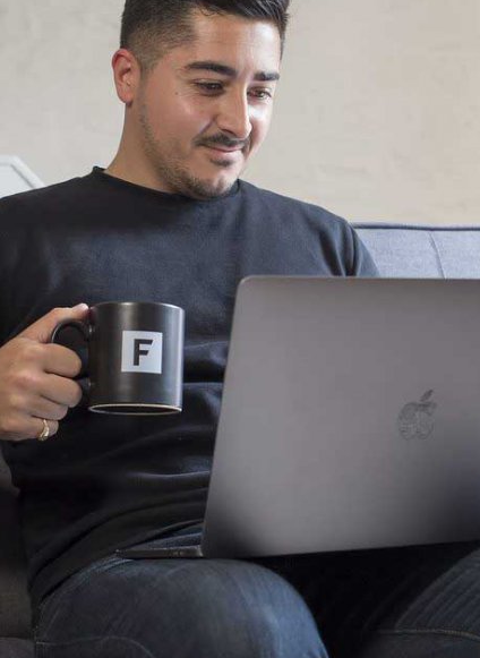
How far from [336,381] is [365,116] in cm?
276

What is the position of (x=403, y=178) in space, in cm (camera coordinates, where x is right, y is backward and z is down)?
(47, -373, -44)

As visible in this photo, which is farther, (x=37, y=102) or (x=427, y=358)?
(x=37, y=102)

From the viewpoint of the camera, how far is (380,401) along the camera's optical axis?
104 centimetres

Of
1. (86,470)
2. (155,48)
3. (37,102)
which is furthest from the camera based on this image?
(37,102)

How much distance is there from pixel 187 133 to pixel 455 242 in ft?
1.65

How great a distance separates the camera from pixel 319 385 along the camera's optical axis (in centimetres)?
102

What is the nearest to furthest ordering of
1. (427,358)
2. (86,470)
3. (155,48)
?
1. (427,358)
2. (86,470)
3. (155,48)

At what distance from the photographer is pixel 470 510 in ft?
3.83

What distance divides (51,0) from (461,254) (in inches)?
72.4

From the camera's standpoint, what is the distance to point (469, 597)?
116 centimetres

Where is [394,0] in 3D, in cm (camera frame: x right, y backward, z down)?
(45, -374, -96)

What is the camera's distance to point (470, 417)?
3.57ft

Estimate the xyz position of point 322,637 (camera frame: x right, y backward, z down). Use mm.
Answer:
(78, -1224, 291)

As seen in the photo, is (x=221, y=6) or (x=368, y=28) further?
(x=368, y=28)

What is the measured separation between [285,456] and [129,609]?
0.59 feet

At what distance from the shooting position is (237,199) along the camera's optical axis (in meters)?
1.60

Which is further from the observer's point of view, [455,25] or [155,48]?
[455,25]

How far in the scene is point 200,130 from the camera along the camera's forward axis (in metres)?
1.54

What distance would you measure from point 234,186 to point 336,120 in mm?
2091

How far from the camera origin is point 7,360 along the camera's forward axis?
117 centimetres

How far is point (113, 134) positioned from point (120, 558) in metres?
2.31

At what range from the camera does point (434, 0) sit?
376cm
